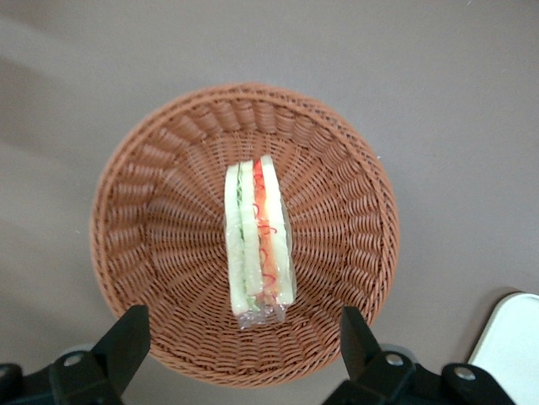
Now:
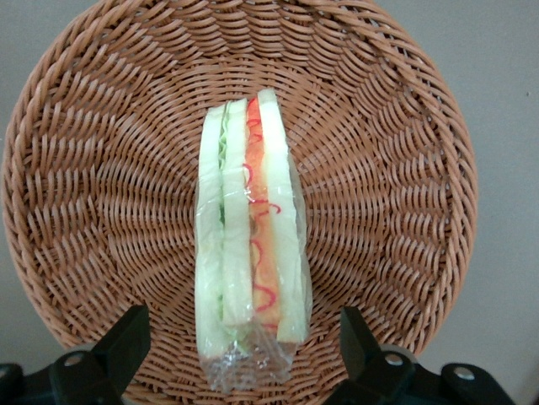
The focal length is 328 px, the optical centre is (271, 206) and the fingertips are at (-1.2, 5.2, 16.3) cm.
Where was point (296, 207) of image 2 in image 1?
[286, 230]
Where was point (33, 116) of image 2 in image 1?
[117, 173]
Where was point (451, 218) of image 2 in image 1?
[383, 236]
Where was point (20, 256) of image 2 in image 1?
[99, 264]
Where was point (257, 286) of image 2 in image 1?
[265, 274]
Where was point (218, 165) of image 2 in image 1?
[237, 204]
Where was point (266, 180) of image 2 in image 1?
[268, 214]
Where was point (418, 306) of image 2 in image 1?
[366, 295]
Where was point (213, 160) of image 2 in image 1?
[234, 201]
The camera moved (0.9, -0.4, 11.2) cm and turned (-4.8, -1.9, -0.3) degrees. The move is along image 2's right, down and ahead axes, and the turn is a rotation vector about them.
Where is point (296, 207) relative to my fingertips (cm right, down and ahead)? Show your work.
Match in image 1: (286, 230)
Lens distortion: small
Corrected for the turn = (286, 230) rotated by (4.8, 1.9, 0.3) degrees = (297, 203)
Shift in y = 203 - 207 = -4 px, too small to triangulate
Depth ≈ 15.7 cm
Right of the camera = (x - centre x) · depth / focal length = (296 - 271) · 15.7 / 328 = 1.2 cm
Down from the camera = (y - centre y) · depth / focal length = (207 - 206) · 15.7 / 328 = 0.0 cm
From the fingertips = (right, down, depth) - fingertips = (1.2, 0.0, 15.7) - (-1.2, 5.2, 16.3) = (2.4, -5.2, -0.6) cm
Between the fingers? no
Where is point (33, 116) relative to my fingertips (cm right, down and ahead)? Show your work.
Match in image 1: (117, 173)
Lens distortion: small
Corrected for the turn = (117, 173) rotated by (4.8, 1.9, 0.3) degrees = (129, 145)
Shift in x = 129 - 33 = 96 px
Pixels from centre = 129 - 271 = -142 px
Depth = (focal length · move right - pixels from centre · move ahead) / shift = (328 · 0.9 - (-142) · 11.2) / 96 = (295.2 - (-1590.4)) / 96 = 1885.6 / 96 = 19.6 cm
Right of the camera ≈ -14.4 cm
Down from the camera ≈ -5.4 cm
From the fingertips = (right, down, depth) - fingertips = (-14.4, -5.4, 19.6) - (-1.2, 5.2, 16.3) = (-13.2, -10.6, 3.3) cm
Between the fingers? no
